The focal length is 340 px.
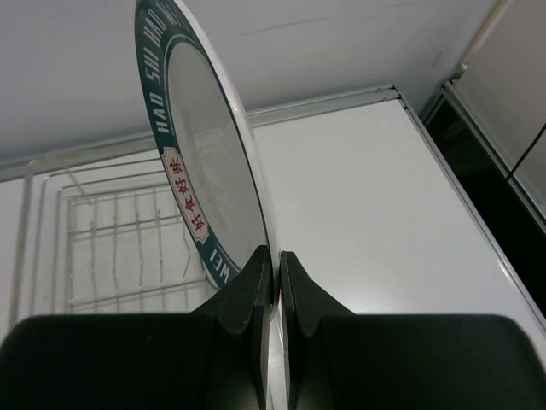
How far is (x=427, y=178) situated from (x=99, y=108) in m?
0.597

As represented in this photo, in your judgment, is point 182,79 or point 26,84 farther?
point 26,84

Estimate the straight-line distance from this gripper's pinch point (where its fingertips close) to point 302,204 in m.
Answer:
0.431

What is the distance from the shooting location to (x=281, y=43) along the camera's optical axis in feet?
1.909

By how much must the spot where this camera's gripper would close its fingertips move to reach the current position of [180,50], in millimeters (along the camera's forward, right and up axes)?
(15, -46, 99)

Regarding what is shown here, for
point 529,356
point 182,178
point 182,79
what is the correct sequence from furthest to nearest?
point 182,178 → point 182,79 → point 529,356

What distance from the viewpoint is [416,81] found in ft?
2.625

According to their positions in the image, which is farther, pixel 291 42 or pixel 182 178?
pixel 291 42

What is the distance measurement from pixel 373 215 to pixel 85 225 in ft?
1.548

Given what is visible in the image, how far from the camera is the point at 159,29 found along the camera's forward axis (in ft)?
0.540

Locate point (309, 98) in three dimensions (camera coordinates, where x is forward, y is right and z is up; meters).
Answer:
(0.720, 0.064, 0.237)

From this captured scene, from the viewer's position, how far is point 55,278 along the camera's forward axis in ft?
1.600

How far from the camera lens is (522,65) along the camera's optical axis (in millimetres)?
661

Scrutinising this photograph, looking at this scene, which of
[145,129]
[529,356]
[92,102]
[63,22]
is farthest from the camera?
[145,129]

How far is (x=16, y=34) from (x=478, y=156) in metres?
0.898

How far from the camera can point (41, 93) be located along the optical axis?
1.679 feet

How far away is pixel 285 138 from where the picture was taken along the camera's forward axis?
63.8cm

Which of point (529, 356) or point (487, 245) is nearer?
point (529, 356)

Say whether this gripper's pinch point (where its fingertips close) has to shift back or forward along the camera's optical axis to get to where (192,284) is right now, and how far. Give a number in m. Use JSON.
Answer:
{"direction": "forward", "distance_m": 0.350}

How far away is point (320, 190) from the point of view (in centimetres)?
59.2

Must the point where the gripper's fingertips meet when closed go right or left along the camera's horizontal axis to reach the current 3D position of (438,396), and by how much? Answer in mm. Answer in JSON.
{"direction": "right", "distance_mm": 17}

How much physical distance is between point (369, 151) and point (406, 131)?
0.098m

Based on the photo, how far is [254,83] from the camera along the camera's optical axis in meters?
0.636

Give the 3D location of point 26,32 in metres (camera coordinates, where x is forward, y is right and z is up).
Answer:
(0.436, -0.332, 0.232)

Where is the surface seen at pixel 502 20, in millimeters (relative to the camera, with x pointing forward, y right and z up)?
(676, 454, 383)

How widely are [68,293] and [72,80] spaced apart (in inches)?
12.66

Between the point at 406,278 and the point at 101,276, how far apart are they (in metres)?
0.467
